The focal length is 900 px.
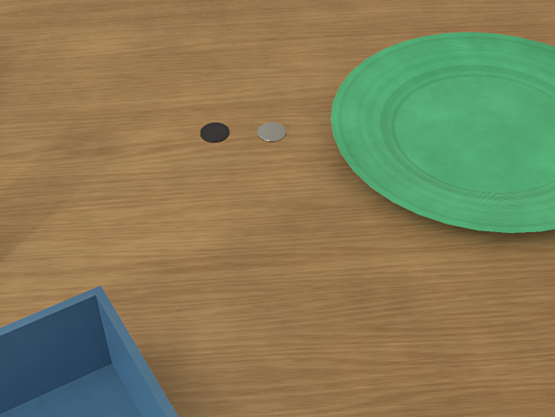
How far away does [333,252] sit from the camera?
2.230 ft

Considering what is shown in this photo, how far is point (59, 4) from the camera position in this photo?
93.1 cm

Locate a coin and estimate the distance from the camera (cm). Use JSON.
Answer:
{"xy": [214, 133], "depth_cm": 77.8}

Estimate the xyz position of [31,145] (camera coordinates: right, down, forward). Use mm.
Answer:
(-212, -54, 771)

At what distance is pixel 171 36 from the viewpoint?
2.909ft

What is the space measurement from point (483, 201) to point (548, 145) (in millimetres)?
96

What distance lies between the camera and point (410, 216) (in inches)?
27.80

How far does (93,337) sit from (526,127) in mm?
414

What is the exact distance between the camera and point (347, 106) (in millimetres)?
783

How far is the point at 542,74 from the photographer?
2.688 feet

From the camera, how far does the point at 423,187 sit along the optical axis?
71.5 centimetres

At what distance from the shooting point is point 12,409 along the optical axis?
1.900 ft

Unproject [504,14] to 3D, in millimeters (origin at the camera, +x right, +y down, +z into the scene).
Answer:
(225, -192, 906)
